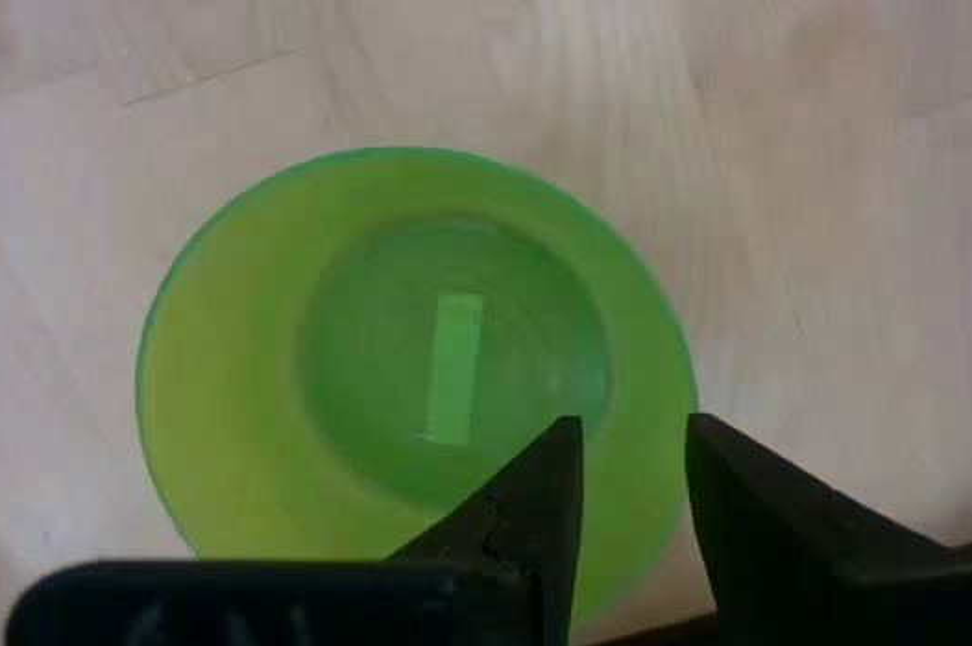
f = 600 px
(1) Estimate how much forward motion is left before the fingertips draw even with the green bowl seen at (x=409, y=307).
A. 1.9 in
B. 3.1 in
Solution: A
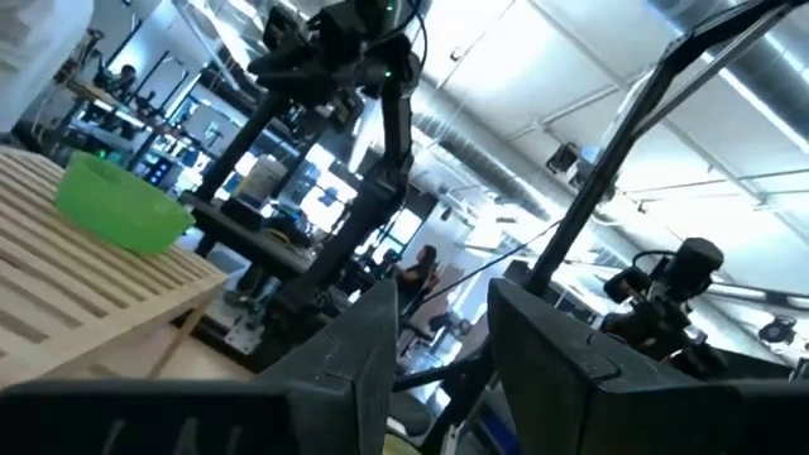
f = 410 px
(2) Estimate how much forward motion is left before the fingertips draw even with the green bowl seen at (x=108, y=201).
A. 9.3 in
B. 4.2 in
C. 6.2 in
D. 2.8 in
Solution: A
